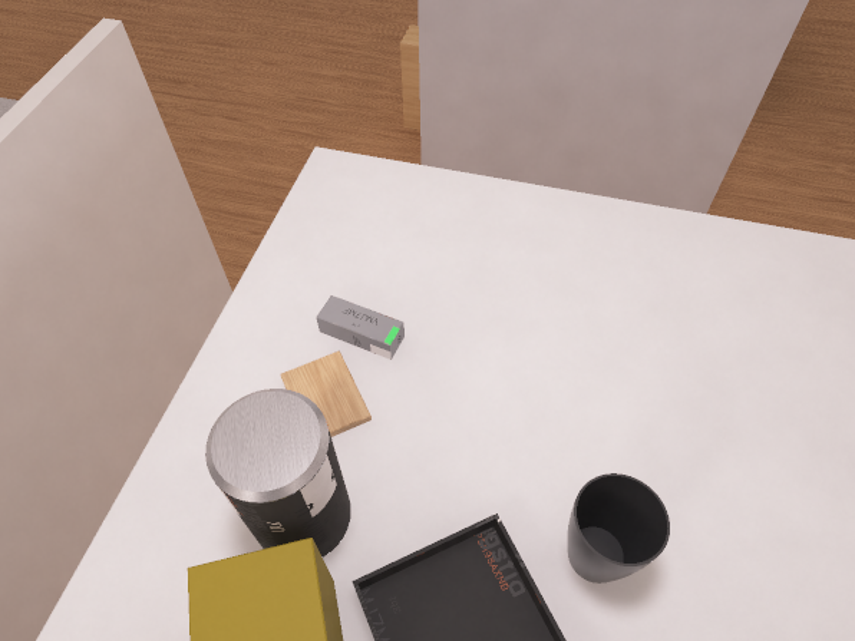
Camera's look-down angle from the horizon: 54°
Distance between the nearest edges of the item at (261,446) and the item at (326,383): 0.018 meters
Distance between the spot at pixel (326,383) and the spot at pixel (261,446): 0.154 meters
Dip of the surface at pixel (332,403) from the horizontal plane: 0°
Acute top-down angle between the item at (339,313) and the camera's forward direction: 65°
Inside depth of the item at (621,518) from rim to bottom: 0.068 meters
